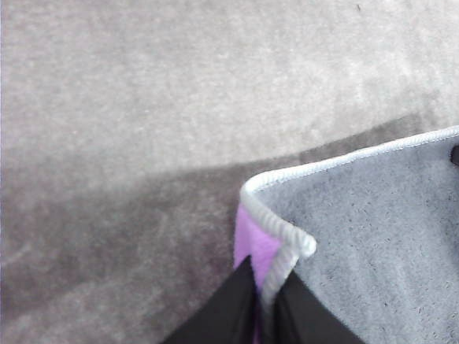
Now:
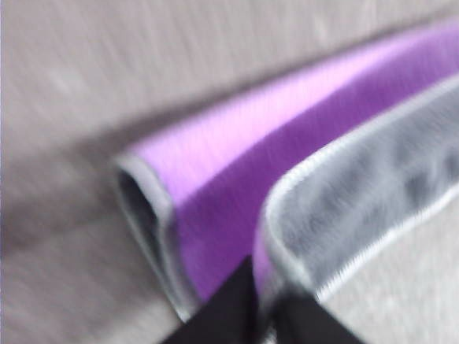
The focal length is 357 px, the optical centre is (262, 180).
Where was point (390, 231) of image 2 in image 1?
out of view
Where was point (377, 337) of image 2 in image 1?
out of view
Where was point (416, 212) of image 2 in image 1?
out of view
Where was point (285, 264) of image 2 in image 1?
moved
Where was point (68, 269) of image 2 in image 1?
out of view
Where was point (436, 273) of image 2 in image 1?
out of view
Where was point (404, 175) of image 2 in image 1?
out of view
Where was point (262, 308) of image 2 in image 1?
on the gripper
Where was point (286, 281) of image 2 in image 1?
on the gripper
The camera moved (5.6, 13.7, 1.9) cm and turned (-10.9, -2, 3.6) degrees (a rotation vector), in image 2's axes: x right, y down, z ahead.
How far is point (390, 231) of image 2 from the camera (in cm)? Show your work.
Same point in image 1: out of view, so can't triangulate
Depth ≈ 21.5 cm
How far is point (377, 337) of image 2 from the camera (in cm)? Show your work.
Same point in image 1: out of view, so can't triangulate
Depth ≈ 20.8 cm
